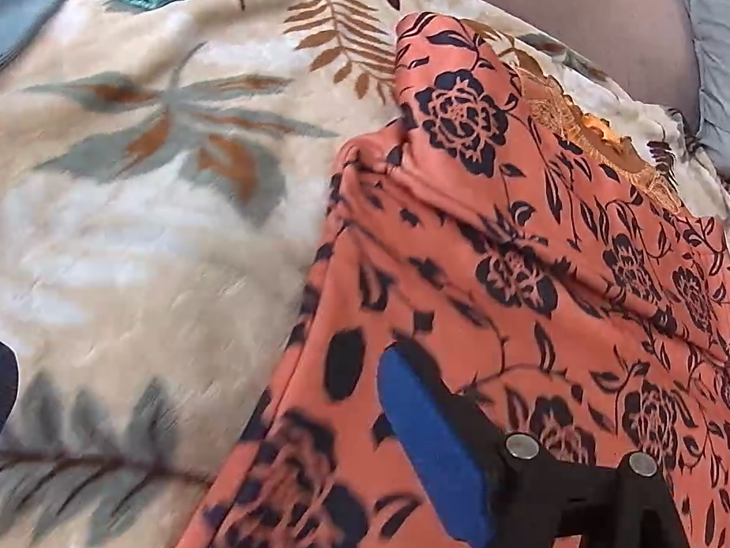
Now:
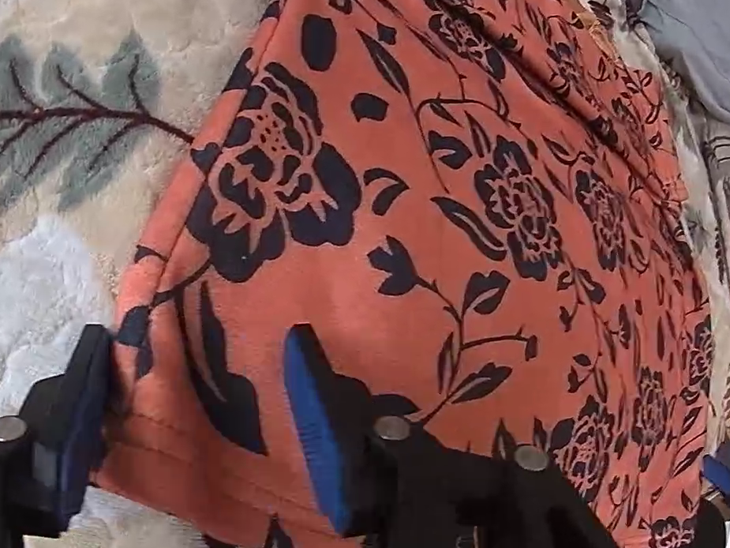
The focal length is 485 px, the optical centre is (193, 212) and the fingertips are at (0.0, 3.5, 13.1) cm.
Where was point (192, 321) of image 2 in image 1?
out of view
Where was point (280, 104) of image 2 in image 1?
[293, 455]
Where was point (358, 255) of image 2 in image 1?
out of view
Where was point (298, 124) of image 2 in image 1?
[311, 470]
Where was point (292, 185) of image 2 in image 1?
[300, 527]
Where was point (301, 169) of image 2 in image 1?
[310, 511]
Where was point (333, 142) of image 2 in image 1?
[345, 479]
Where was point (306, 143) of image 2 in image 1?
[318, 485]
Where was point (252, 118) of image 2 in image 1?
[263, 476]
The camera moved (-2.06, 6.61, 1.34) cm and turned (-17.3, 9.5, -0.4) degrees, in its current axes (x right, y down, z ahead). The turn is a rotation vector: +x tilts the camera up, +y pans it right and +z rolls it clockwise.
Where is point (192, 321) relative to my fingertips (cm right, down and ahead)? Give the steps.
Match in image 1: out of view, so can't triangulate
Depth: about 12.2 cm
Right of the camera = (x - centre x) * depth / focal length = (192 - 193) * 12.2 / 485 = 0.0 cm
Down from the camera = (y - centre y) * depth / focal length = (321 - 212) * 12.2 / 485 = 2.7 cm
Offset = (right, down, depth) - fingertips = (0.0, 2.7, 12.2) - (0.0, 3.5, 13.1) = (0.0, -0.8, -0.9) cm
Would closing now pinch that exact spot? yes
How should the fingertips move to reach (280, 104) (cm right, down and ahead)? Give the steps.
Match in image 1: (293, 455)
Lens distortion: too large to triangulate
Depth: about 14.8 cm
Right of the camera = (x - centre x) * depth / focal length = (280 - 193) * 14.8 / 485 = 2.7 cm
Down from the camera = (y - centre y) * depth / focal length = (104 - 212) * 14.8 / 485 = -3.3 cm
Offset = (right, down, depth) - fingertips = (2.7, -3.3, 14.8) - (0.0, 3.5, 13.1) = (2.7, -6.8, 1.7) cm
Would closing now pinch that exact spot? no
